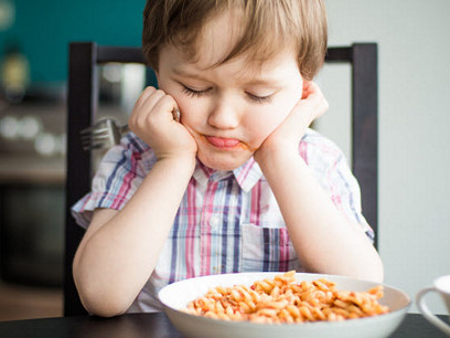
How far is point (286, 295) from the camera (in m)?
0.566
